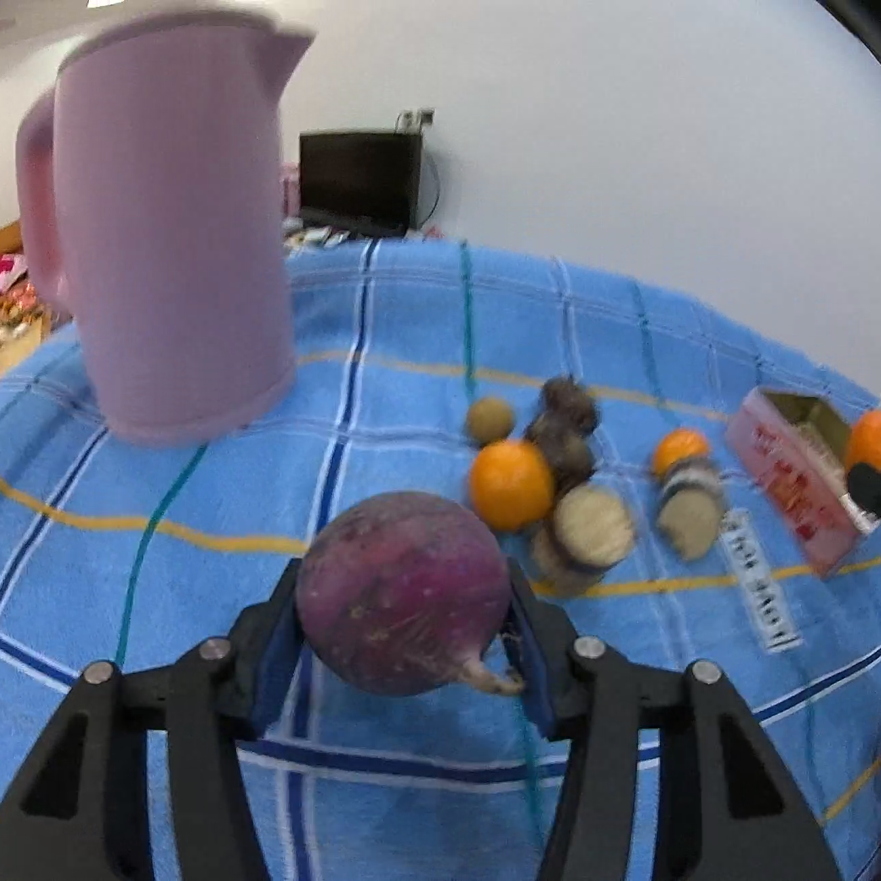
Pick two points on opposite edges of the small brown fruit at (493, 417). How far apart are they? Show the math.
Physical size ≈ 2.7 cm
Edges: (465, 428), (513, 411)
Size in the image = √((513 - 465)² + (428 - 411)²) = 51 px
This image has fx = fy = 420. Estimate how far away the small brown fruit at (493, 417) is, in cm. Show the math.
Distance from the camera = focal length · physical size / size in the image = 420 · 2.7 / 51 = 22.2 cm
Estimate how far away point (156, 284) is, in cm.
15.3
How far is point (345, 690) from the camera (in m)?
0.121
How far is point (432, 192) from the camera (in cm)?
147.0
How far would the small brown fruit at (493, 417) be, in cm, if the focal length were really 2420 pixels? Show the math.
Distance from the camera = focal length · physical size / size in the image = 2420 · 2.7 / 51 = 128.1 cm
